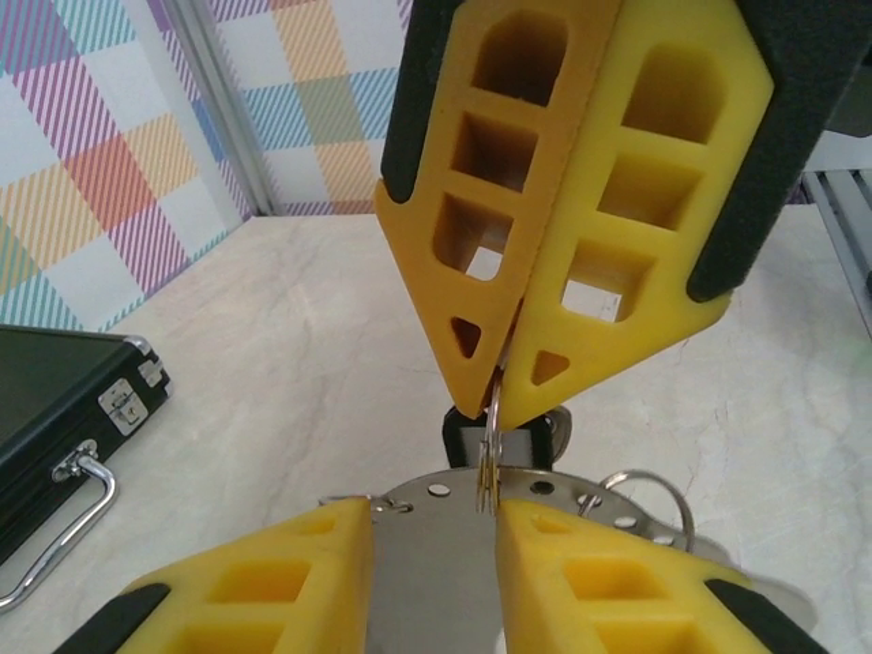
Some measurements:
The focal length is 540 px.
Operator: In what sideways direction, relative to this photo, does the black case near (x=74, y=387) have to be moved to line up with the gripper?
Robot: right
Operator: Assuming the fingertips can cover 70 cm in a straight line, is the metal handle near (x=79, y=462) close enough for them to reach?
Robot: yes
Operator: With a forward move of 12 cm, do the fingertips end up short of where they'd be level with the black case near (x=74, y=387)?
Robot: yes
